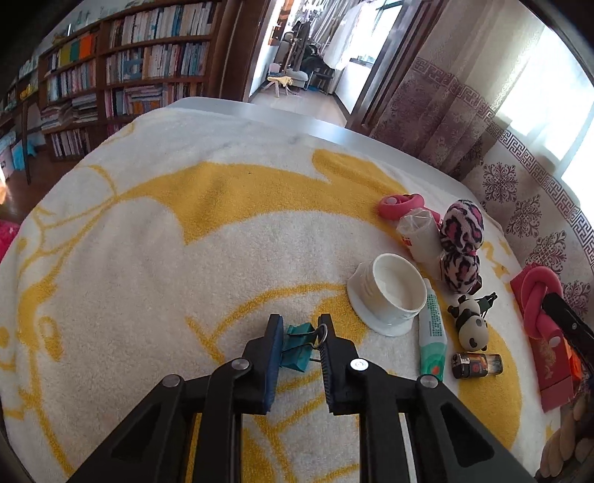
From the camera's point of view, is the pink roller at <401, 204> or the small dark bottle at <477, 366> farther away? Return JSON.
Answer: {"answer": "pink roller"}
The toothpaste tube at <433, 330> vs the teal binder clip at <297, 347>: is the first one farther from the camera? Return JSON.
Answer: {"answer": true}
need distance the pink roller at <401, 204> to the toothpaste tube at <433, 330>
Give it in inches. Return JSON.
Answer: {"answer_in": 5.1}
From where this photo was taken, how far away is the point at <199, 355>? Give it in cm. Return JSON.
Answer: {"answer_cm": 10.5}
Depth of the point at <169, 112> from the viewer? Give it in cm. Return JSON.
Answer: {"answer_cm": 26.8}
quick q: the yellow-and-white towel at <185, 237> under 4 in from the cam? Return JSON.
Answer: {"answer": false}
